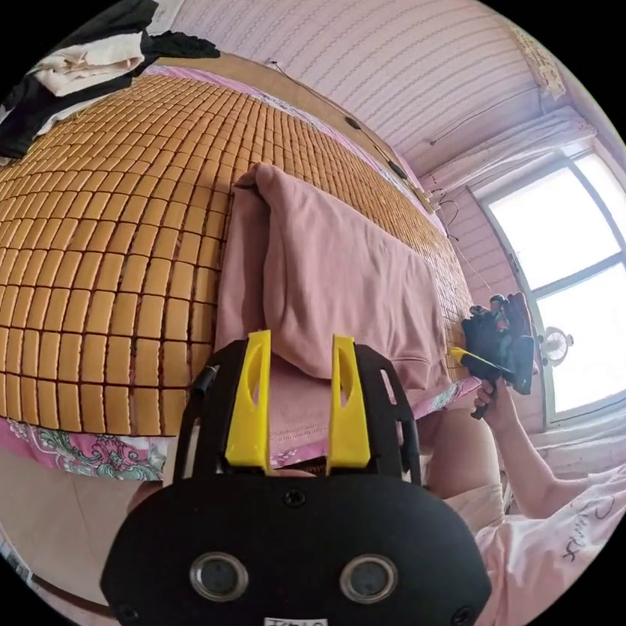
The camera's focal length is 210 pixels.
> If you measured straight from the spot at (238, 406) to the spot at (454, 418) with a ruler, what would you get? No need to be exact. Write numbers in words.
Five hundred ninety-eight millimetres.
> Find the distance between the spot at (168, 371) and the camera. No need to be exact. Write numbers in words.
One hundred forty-one millimetres.
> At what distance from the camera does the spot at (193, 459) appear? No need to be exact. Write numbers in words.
Fifty-three millimetres.
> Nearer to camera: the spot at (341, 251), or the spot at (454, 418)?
The spot at (341, 251).
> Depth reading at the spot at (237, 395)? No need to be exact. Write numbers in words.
Seventy-five millimetres.
